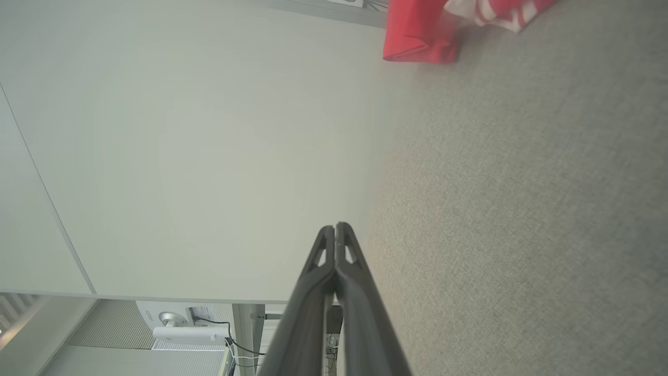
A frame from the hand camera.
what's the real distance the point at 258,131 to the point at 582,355 approx. 71.4 cm
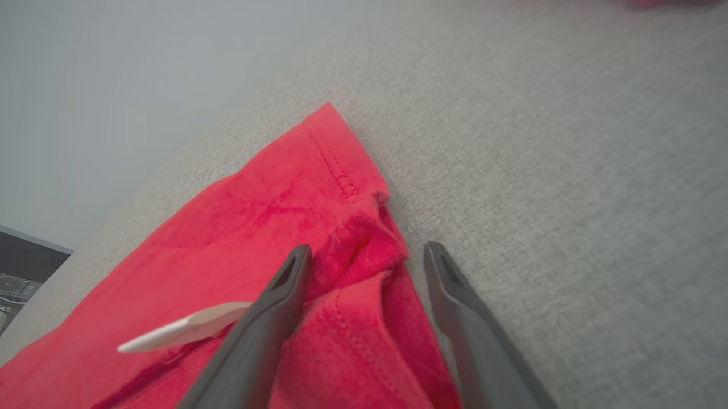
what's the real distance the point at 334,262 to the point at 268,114 approx. 17.5 cm
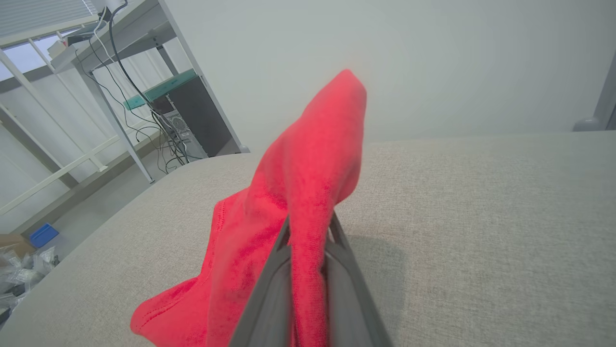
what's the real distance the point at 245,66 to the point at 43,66 approx. 190.5 cm
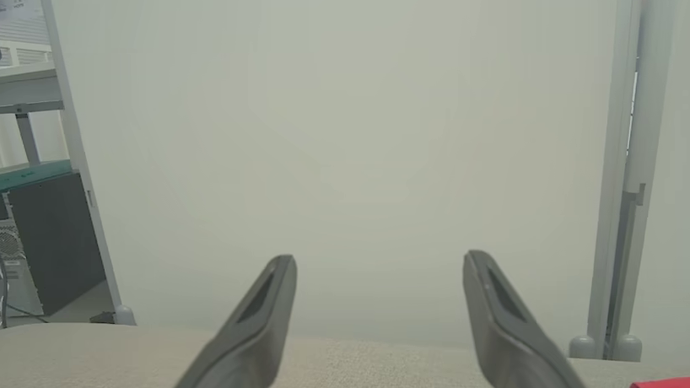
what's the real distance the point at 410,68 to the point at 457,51 approx. 7.6 cm
